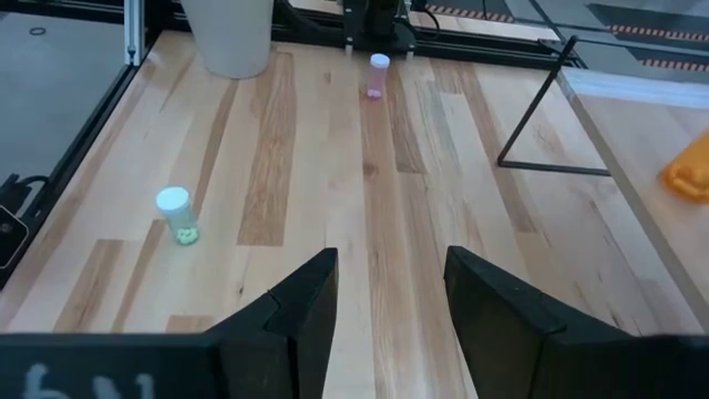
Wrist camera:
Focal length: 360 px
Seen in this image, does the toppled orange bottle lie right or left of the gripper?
Right.

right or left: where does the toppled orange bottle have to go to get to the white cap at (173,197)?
Left.

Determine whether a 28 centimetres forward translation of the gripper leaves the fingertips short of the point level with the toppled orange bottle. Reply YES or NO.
NO.

